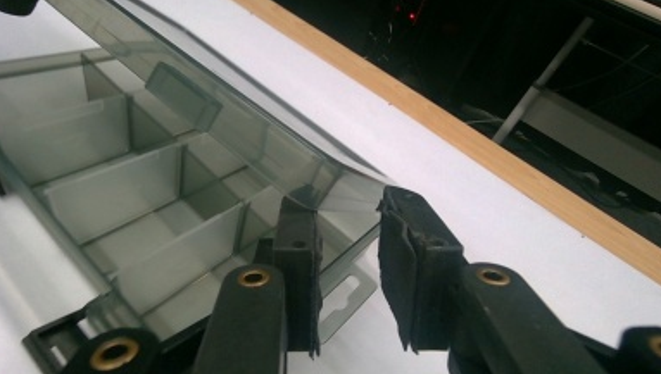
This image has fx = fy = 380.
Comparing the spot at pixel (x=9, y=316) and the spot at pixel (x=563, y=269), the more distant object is the spot at pixel (x=563, y=269).
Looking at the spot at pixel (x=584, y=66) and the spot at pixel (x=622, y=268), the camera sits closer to the spot at pixel (x=622, y=268).
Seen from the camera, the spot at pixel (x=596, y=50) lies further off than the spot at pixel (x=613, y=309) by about 44.2 in.
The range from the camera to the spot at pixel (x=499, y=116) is 74.3 in.
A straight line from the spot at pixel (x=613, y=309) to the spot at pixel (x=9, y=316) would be 13.5 in long.
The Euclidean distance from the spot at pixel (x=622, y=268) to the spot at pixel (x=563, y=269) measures 2.5 in.
